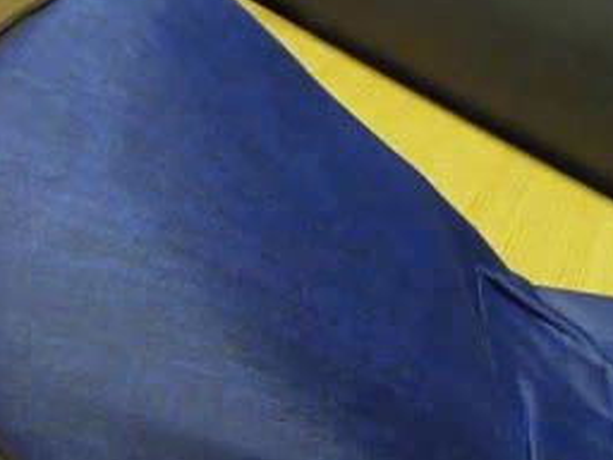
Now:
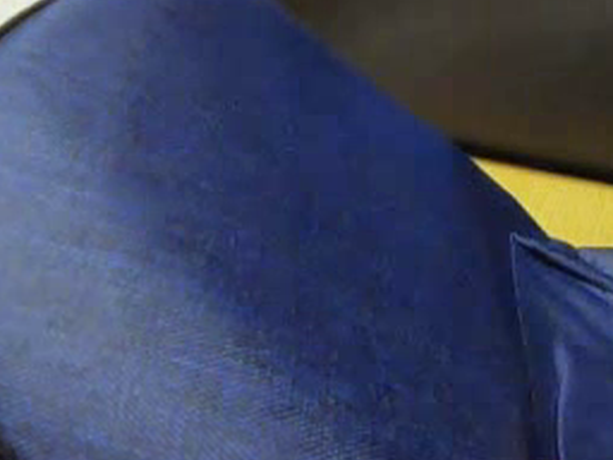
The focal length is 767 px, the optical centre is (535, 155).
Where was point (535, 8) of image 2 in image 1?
out of view
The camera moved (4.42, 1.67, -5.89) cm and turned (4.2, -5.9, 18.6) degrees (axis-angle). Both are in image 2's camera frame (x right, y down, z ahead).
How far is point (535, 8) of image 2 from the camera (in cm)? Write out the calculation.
Same point in image 1: out of view, so can't triangulate
Estimated depth ≈ 50.4 cm
